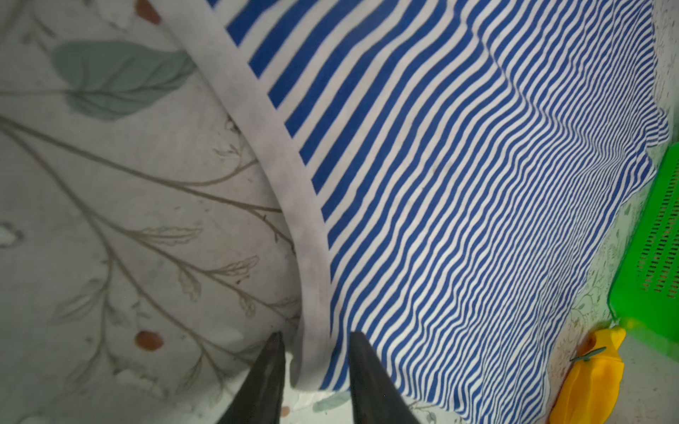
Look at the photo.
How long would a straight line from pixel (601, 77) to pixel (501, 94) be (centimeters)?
13.4 centimeters
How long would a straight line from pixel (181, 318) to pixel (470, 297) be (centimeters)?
17.2 centimeters
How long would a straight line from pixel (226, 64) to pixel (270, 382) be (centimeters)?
8.7 centimeters
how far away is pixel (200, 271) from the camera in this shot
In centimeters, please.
7.6 centimeters
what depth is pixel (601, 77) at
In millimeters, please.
189 millimeters
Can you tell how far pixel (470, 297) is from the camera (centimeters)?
16.2 centimeters
